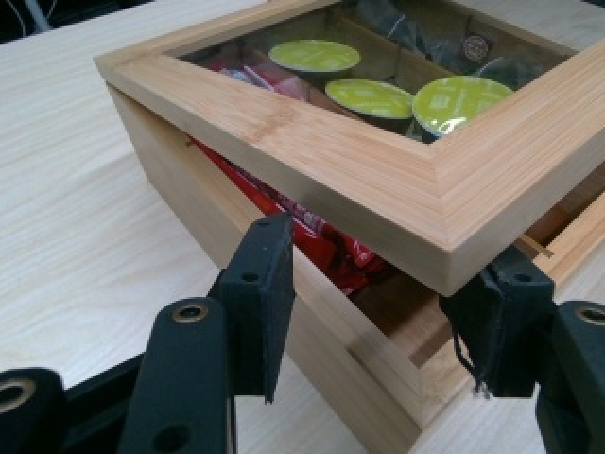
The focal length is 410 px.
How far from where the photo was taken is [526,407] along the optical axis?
17.7 centimetres

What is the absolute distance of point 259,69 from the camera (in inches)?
8.93

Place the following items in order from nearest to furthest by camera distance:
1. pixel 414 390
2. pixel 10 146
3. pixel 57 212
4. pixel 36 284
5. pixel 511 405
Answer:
1. pixel 414 390
2. pixel 511 405
3. pixel 36 284
4. pixel 57 212
5. pixel 10 146

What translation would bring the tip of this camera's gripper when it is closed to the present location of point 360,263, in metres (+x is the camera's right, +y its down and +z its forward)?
(0.006, 0.008, 0.058)

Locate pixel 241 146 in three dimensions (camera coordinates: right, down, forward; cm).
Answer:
(-1.7, -2.2, 11.5)

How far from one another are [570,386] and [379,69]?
0.782 ft

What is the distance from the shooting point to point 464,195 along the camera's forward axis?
0.075 metres

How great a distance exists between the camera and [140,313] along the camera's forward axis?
0.222 metres

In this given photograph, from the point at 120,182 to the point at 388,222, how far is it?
25.7cm

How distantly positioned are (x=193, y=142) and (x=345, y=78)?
95 millimetres

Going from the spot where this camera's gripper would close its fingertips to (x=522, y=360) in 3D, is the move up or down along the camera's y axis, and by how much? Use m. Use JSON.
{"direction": "down", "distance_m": 0.017}

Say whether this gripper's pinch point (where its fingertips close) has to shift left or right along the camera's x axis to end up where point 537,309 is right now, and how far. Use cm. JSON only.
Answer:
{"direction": "right", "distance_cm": 2.2}

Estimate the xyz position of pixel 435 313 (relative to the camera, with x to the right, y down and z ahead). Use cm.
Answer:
(6.8, 4.4, 20.3)

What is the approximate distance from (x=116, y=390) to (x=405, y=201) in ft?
0.189

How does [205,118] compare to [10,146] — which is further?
[10,146]

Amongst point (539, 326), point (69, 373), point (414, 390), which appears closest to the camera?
point (539, 326)

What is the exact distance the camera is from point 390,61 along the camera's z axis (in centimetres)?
25.1

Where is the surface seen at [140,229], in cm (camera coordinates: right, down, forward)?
(-9.8, 0.2, 25.9)

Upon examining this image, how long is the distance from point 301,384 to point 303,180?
131mm

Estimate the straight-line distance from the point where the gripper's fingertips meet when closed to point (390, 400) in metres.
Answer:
0.043

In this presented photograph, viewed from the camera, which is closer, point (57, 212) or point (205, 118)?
point (205, 118)

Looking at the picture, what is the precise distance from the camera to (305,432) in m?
0.178

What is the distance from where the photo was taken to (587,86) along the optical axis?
0.334 ft

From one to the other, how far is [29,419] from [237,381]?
3.3 cm

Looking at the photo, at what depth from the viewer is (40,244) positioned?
0.839 feet

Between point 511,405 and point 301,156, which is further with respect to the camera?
point 511,405

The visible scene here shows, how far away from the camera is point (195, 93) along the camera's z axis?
16.7cm
